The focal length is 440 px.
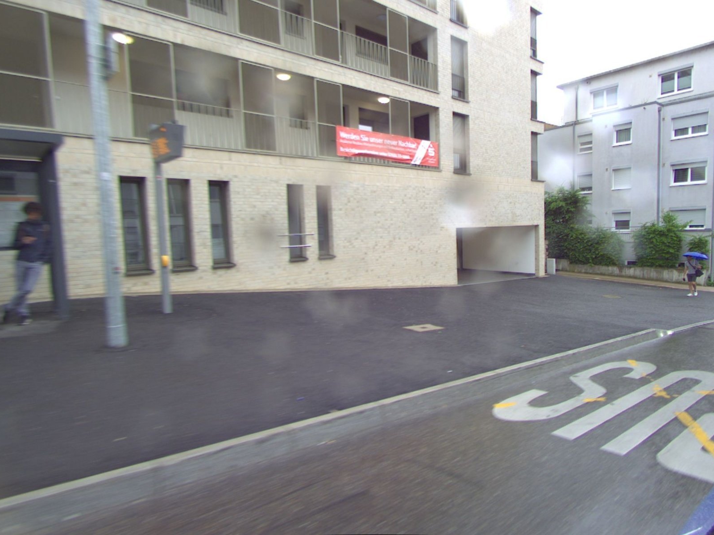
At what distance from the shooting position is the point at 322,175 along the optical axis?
44.4 ft

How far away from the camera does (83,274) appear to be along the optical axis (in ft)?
31.8

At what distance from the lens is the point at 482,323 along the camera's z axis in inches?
361

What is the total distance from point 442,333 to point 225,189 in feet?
23.3

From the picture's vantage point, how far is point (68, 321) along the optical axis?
7.05 meters

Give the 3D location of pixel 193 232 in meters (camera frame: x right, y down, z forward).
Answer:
(-4.08, -0.85, 11.22)

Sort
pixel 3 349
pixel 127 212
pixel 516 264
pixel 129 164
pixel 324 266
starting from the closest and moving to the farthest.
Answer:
pixel 3 349 → pixel 129 164 → pixel 127 212 → pixel 324 266 → pixel 516 264

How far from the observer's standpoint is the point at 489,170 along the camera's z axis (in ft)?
62.8

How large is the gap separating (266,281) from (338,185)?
374 centimetres

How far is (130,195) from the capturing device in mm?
11959

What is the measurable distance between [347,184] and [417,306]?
4.98 metres

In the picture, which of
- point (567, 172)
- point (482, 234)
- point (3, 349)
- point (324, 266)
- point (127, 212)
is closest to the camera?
point (3, 349)

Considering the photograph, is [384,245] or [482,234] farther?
[482,234]

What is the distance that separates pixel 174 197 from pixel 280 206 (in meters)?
2.96

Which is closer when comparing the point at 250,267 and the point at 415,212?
the point at 250,267

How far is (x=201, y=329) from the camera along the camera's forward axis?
6.96m

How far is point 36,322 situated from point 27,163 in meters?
2.52

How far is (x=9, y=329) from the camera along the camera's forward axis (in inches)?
256

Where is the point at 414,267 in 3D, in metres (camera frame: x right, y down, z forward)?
(2.13, -0.01, 16.28)

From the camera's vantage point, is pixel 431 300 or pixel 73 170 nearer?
pixel 73 170

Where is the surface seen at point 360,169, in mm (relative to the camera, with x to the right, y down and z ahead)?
(131, -3091, 14445)

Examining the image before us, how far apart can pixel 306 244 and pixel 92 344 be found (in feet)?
25.6

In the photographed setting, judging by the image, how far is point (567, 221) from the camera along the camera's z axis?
2898 centimetres
